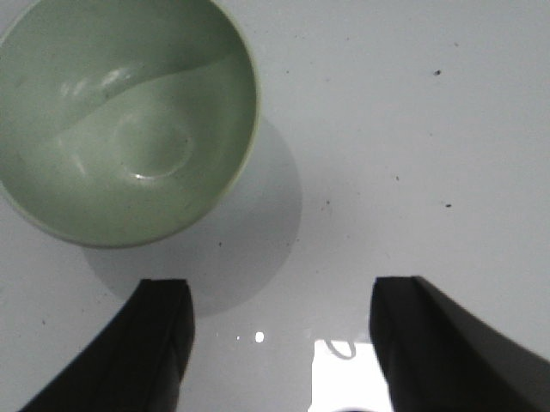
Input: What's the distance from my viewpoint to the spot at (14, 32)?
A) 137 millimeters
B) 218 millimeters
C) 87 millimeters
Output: B
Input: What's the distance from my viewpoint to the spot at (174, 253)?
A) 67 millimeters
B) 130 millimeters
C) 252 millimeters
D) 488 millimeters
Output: C
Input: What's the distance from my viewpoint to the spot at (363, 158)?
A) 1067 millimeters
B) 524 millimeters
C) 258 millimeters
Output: C
